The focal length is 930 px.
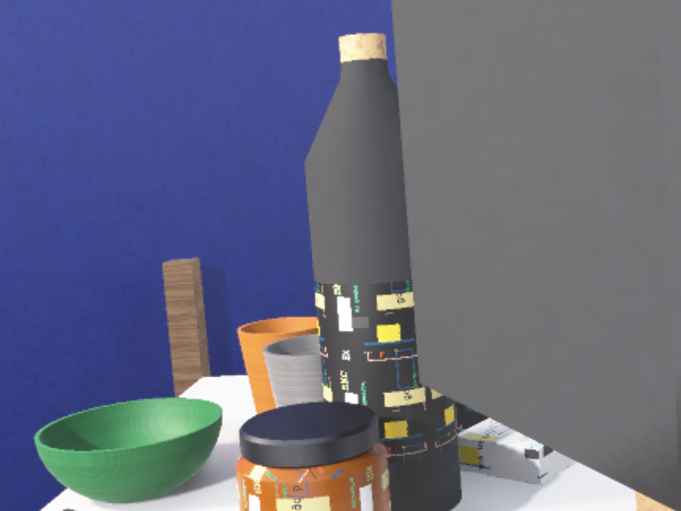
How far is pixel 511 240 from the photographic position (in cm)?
41.0

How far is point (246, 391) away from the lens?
0.972 meters

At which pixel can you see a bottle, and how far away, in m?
(375, 284), 0.574 m

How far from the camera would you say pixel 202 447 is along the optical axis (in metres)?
0.672

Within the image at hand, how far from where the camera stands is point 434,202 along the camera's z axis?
48.5cm

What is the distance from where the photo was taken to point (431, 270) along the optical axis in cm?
49.8

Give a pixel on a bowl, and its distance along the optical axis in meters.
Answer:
(133,464), 0.640 meters

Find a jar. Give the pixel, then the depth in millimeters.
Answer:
(319, 502), 469 millimeters

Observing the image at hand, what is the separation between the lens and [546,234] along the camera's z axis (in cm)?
38.1

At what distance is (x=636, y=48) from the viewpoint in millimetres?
311
